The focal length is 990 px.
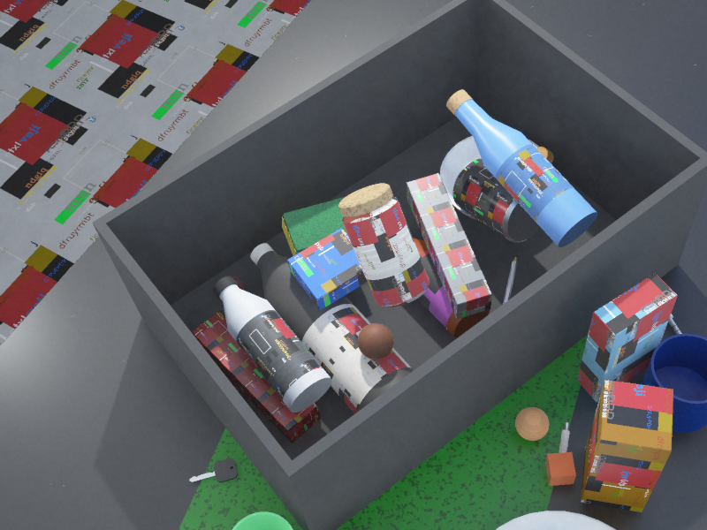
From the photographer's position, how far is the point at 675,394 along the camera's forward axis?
120.5 cm

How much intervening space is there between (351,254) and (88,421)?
1.304ft

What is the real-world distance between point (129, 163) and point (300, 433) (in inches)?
59.76

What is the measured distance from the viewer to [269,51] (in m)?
1.589

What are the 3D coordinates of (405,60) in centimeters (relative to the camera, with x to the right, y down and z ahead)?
(6.8, -27.0, 130.2)

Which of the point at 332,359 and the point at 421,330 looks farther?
the point at 421,330

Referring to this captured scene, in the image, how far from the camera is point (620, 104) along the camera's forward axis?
1.194 m

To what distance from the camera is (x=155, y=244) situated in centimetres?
122.9

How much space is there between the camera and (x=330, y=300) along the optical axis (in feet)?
3.953

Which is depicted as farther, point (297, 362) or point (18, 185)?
point (18, 185)

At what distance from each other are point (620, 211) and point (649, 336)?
0.801ft

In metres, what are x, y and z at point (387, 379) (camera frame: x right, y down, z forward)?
(0.040, 0.133, 1.151)

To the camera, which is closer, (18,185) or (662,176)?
(662,176)

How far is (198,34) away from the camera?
110.20 inches

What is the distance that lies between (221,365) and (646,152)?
23.19 inches

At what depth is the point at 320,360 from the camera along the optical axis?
119.8 cm

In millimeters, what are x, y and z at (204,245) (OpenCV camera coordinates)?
(-195, -26, 1295)

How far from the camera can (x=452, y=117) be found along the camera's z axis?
146.9cm

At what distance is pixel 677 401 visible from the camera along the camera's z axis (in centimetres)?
112.2

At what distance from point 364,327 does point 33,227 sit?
5.105ft

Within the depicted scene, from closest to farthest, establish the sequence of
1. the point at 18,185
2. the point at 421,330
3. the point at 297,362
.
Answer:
1. the point at 297,362
2. the point at 421,330
3. the point at 18,185

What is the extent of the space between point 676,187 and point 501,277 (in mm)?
286

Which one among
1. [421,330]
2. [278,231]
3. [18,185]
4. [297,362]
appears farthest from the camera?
[18,185]
